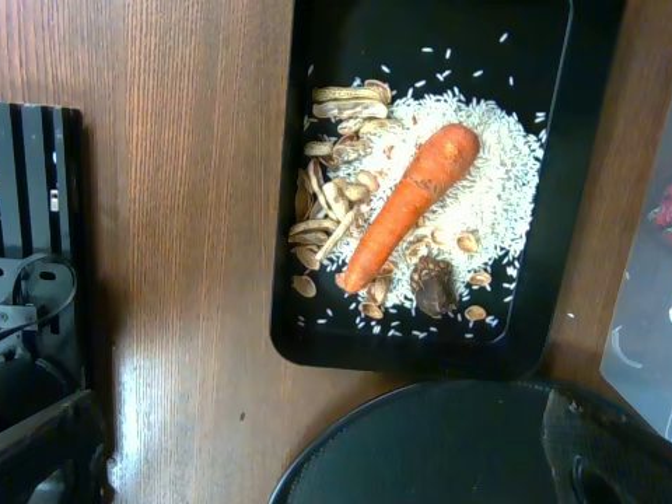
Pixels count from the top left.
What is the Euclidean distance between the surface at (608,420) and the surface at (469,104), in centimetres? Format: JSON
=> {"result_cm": 27.1}
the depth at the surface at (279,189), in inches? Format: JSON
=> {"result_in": 12.7}
